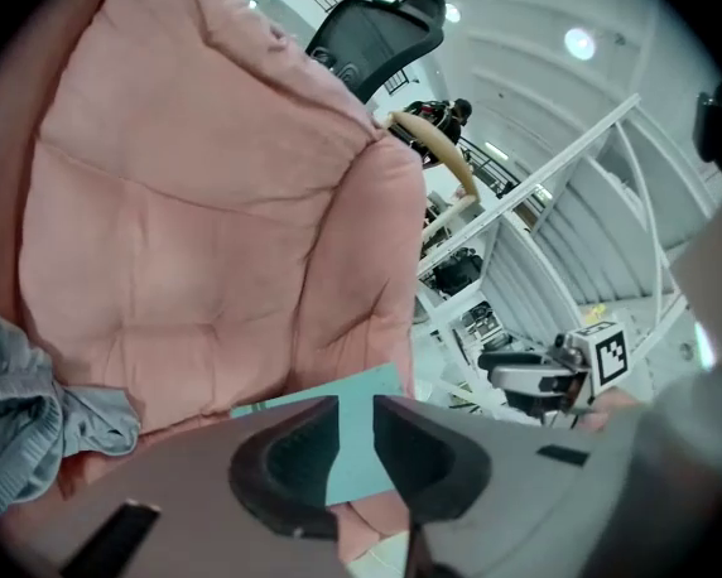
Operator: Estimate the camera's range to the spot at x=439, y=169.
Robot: Roughly 364.7 centimetres
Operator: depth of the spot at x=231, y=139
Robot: Roughly 13.4 centimetres
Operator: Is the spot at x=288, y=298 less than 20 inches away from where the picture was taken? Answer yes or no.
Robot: Yes
